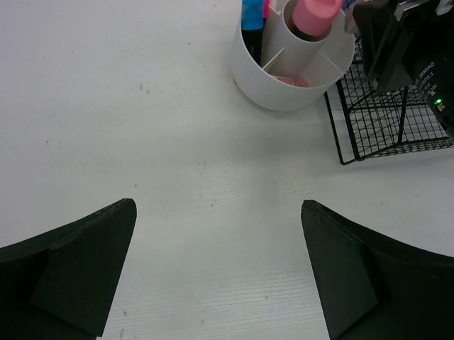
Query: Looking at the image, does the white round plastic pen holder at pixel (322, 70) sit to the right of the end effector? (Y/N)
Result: Y
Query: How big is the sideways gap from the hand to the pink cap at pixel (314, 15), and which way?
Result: right: 9.2 centimeters
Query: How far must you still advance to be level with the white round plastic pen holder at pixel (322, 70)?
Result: 23.8 centimeters
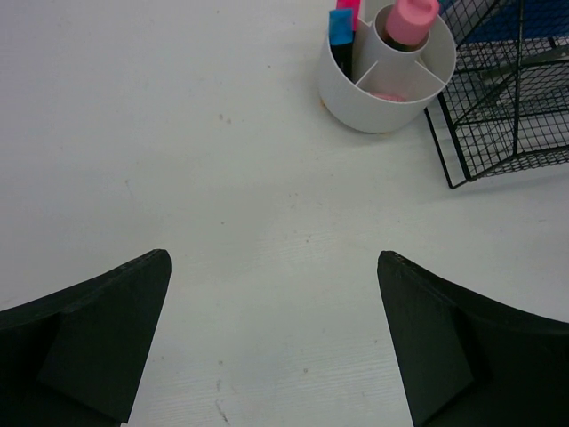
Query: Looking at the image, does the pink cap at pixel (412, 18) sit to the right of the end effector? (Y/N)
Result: Y
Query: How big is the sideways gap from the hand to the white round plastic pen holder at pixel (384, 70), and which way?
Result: right: 11.3 centimeters
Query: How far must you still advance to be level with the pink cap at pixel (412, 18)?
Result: 26.6 centimeters
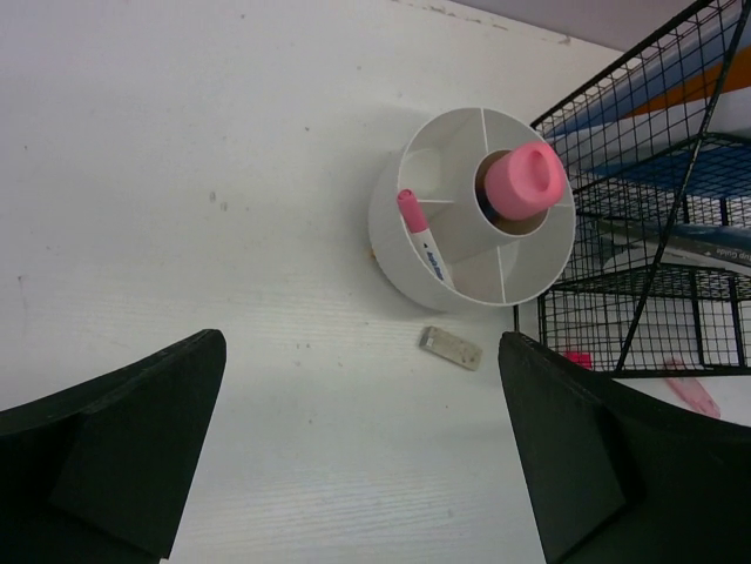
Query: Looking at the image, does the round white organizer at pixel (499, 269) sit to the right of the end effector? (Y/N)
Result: Y
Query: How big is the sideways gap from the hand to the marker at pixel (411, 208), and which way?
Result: right: 2.7 centimeters
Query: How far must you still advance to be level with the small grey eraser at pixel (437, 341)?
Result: 13.0 centimeters
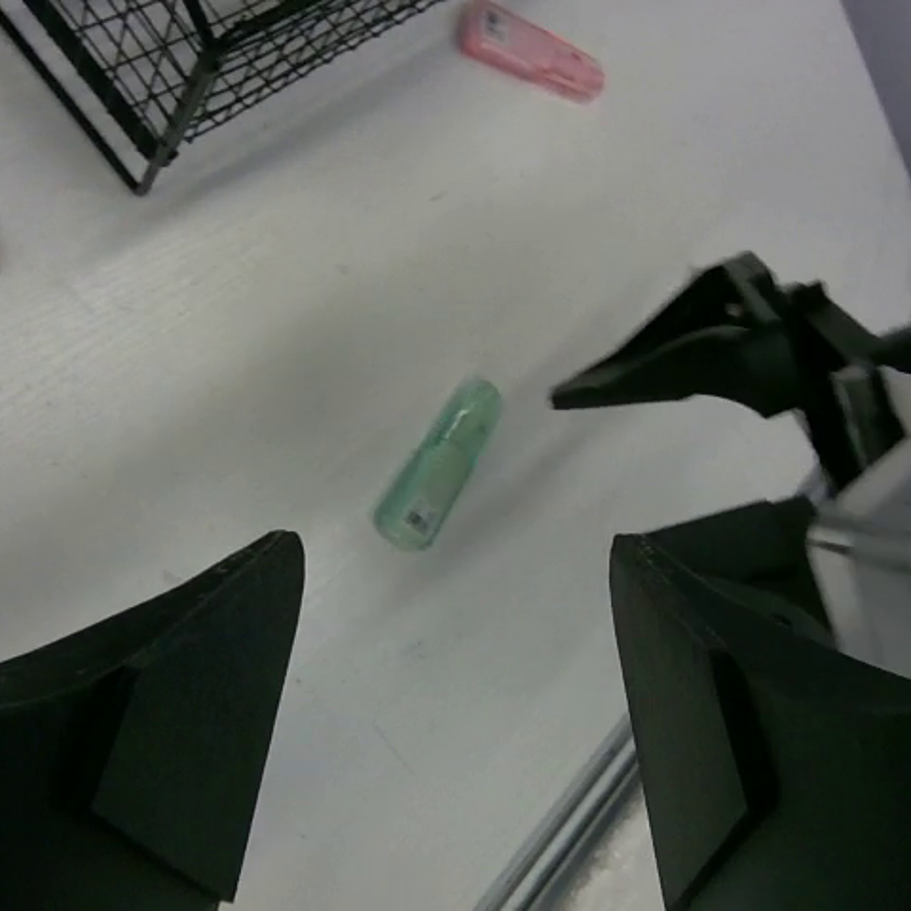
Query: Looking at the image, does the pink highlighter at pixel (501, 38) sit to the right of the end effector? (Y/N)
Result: Y
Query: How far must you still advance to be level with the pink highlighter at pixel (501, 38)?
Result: 29.9 centimeters
